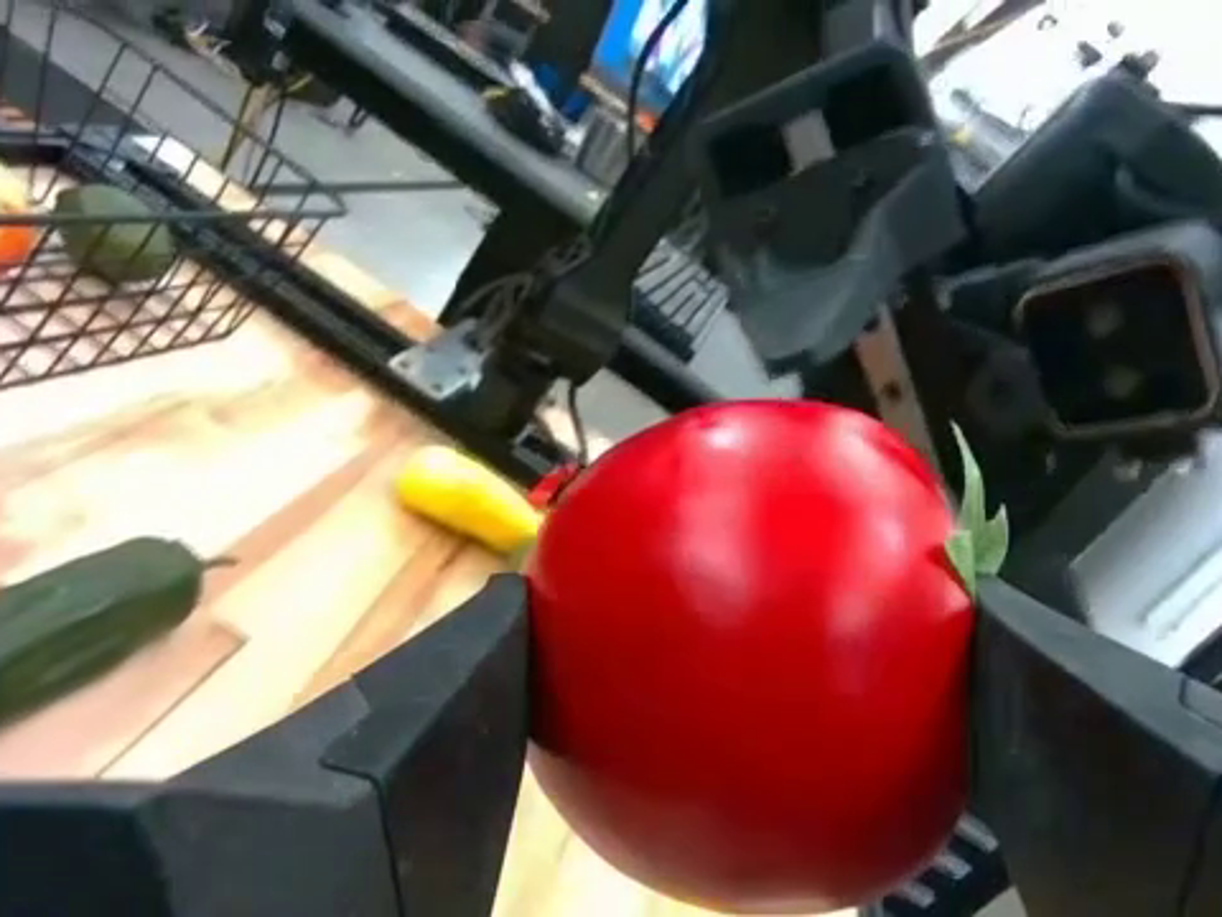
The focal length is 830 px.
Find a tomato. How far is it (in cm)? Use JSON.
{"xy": [752, 615], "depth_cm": 8.7}
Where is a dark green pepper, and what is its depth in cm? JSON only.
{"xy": [34, 638], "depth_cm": 28.5}
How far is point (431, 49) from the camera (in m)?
1.103
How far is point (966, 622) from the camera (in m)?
0.096
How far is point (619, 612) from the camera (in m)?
0.091
